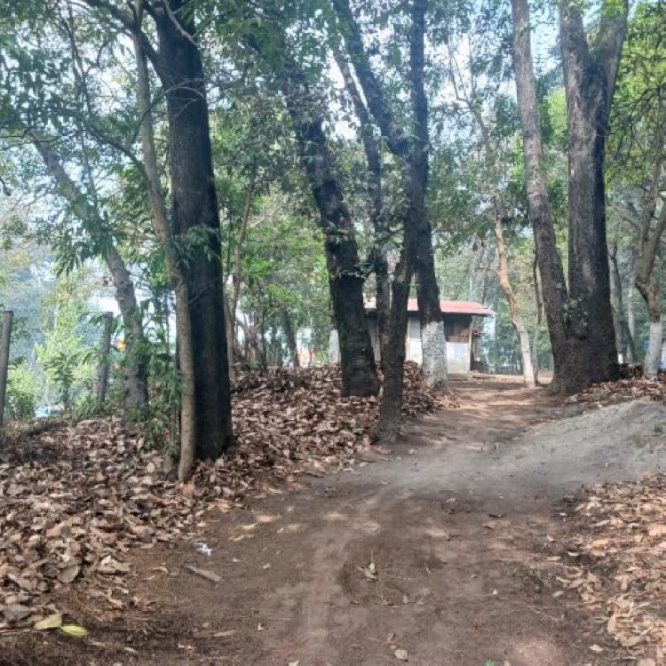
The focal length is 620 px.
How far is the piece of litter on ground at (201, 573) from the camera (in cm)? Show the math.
Edge pixels: (185, 566), (221, 580)
Physical span: about 30.4 cm
Span in pixels = sqrt((221 - 185)^2 + (580 - 566)^2) = 39 px
Distance from the camera = focal length * physical span / span in pixels = 620 * 30.4 / 39 = 483.3 cm
